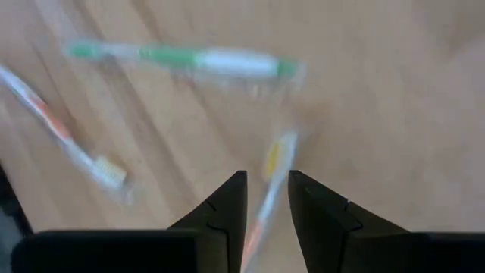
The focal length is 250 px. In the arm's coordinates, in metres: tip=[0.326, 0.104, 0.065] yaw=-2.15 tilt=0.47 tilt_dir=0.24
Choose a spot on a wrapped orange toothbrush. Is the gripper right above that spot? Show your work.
Wrapped orange toothbrush: at (270, 189)
Going straight down, the gripper lands at: (292, 160)
Offset right in the picture ≈ -0.015 m
Offset up in the picture ≈ -0.022 m
Picture right, in the arm's axes = (cos(yaw), sin(yaw)) = (cos(-2.15), sin(-2.15)) = (-0.547, -0.837)
Picture up, in the arm's axes = (-sin(yaw), cos(yaw)) = (0.837, -0.547)
Move = offset right * picture right + offset up * picture up = -0.015 * (-0.547, -0.837) + (-0.022) * (0.837, -0.547) = (-0.010, 0.025) m
Target = tip + move = (0.326, 0.104) + (-0.010, 0.025) = (0.316, 0.129) m
Length of the move = sqrt((-0.010)^2 + 0.025^2) = 0.027 m
Lined up (within 0.02 m)? 0.027 >= 0.02, so no
